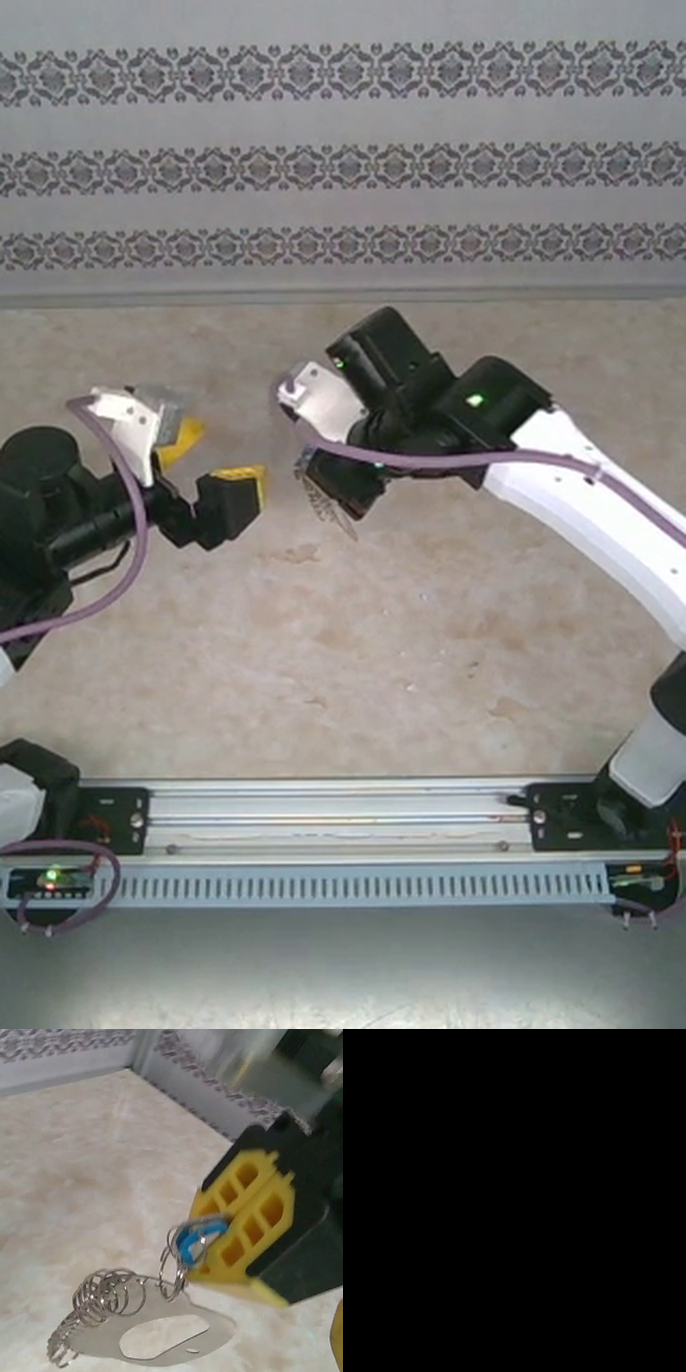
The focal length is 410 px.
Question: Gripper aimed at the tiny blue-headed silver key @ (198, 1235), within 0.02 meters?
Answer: no

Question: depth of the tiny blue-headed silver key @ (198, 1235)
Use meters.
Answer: Roughly 0.161 meters.

